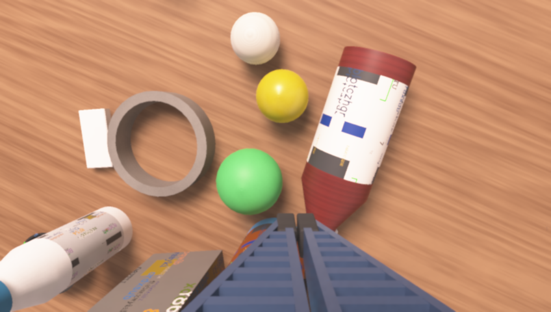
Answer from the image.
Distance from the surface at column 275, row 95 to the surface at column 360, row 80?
About 6 centimetres

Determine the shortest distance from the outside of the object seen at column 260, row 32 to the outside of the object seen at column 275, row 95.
About 1 centimetre

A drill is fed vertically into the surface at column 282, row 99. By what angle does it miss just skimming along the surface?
About 79°

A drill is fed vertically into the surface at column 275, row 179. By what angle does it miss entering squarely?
About 63°

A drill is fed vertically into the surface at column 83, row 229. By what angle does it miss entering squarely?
About 90°

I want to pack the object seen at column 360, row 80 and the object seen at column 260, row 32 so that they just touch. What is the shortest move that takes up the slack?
About 5 centimetres

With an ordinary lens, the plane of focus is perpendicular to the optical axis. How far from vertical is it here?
About 78°

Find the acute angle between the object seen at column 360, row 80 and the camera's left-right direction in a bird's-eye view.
About 73°

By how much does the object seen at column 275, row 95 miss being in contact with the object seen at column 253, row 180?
About 3 centimetres

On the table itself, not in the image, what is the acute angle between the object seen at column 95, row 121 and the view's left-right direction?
About 86°

